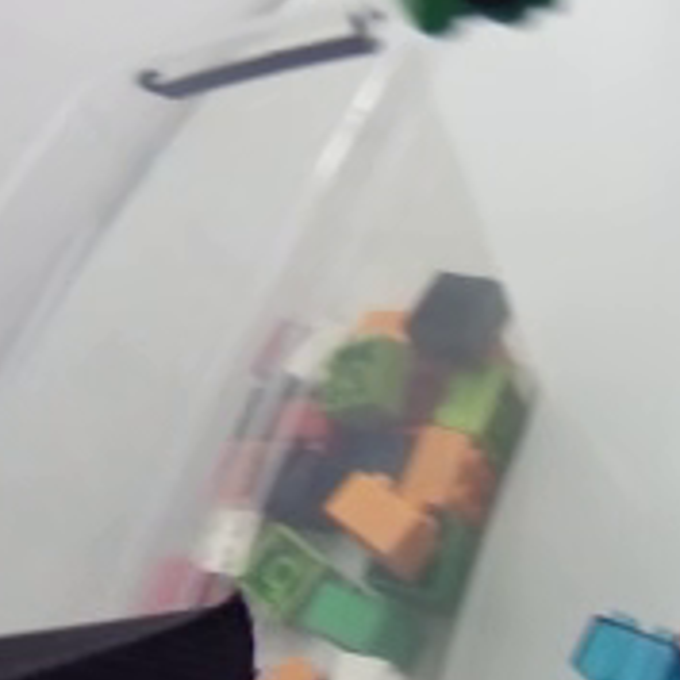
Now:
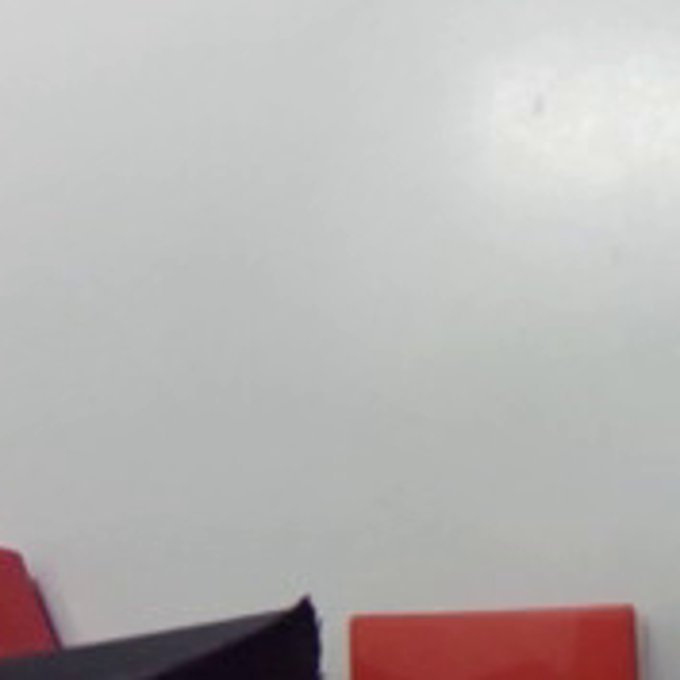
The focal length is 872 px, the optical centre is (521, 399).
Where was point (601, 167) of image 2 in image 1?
out of view
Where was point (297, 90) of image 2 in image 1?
out of view
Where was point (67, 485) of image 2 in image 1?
out of view
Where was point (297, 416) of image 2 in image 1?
out of view
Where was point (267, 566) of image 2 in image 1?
out of view
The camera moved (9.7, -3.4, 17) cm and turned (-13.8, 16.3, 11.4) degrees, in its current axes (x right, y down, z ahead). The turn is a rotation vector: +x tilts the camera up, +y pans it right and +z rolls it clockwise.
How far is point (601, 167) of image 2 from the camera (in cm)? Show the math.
Same point in image 1: out of view, so can't triangulate
Depth ~ 13.9 cm
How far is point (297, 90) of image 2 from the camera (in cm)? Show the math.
Same point in image 1: out of view, so can't triangulate
Depth ~ 15.6 cm
